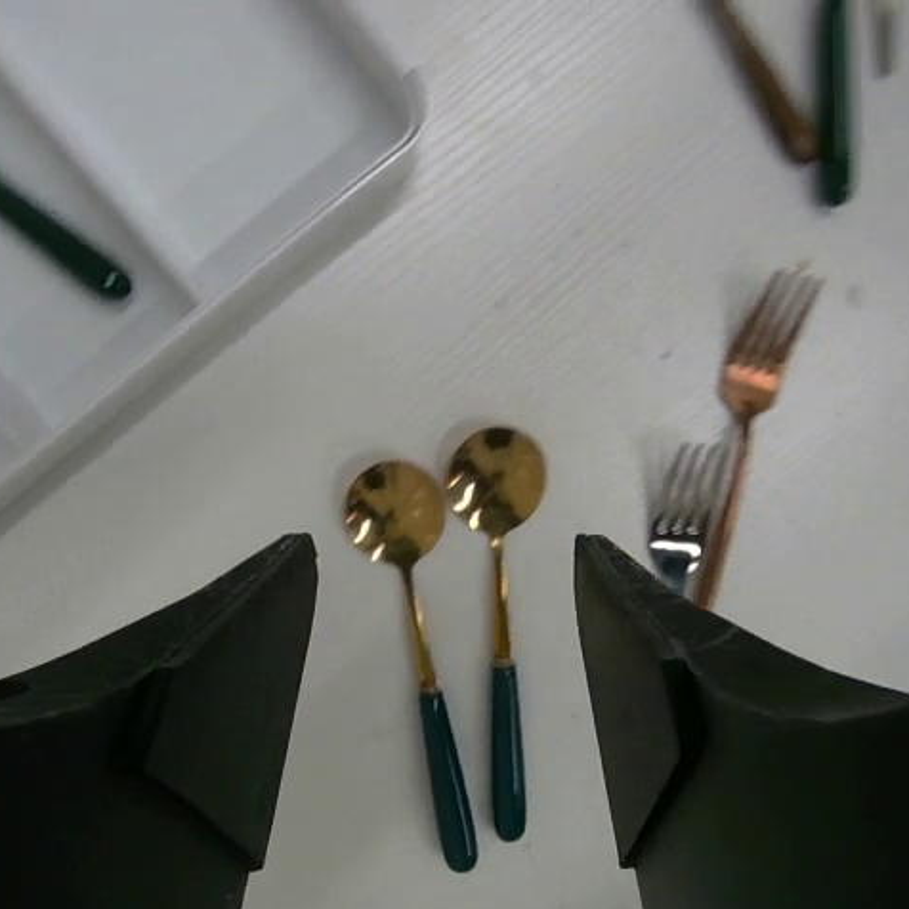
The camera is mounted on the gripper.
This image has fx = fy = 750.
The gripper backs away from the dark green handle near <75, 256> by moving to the right.
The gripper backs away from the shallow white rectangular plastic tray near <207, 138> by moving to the right.
